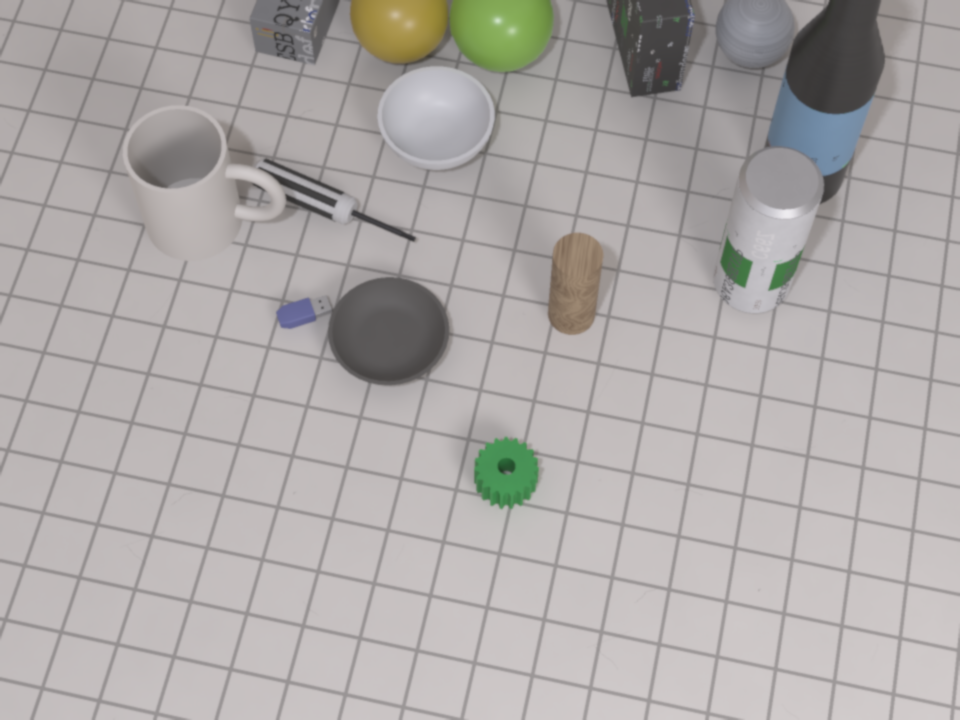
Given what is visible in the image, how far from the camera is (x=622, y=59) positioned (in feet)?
4.20

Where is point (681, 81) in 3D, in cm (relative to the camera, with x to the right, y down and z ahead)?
(14.5, -20.1, 126.4)

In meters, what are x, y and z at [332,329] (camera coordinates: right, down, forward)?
(-0.098, -0.020, 1.170)

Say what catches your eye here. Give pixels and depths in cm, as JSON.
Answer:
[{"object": "bowl", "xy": [436, 117], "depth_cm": 125.9}, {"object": "cylinder", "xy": [574, 283], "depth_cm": 112.2}]

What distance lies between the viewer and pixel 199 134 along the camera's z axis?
118.2 centimetres

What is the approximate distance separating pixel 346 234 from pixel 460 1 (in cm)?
18.5

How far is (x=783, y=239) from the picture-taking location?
1100mm

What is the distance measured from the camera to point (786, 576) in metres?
1.11

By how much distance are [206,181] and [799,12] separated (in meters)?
0.47

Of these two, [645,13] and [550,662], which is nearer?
[550,662]

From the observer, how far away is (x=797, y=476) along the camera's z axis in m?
1.14

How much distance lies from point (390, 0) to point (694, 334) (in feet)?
1.04

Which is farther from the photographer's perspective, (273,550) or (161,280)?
(161,280)

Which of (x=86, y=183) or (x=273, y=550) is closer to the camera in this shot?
(x=273, y=550)

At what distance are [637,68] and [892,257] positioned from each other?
0.22 metres

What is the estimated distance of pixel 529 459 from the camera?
3.682 feet

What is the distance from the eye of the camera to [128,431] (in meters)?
1.15

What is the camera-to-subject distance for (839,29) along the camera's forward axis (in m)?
1.08
